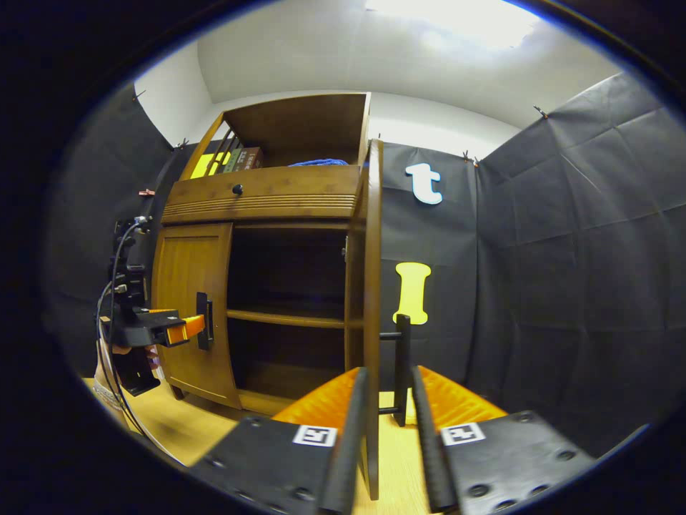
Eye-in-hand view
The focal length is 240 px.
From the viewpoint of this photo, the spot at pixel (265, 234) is 565 millimetres away.
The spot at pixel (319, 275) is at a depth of 839 millimetres.
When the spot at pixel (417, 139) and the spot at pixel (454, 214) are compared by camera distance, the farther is the spot at pixel (417, 139).
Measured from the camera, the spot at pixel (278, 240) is 660 millimetres away.
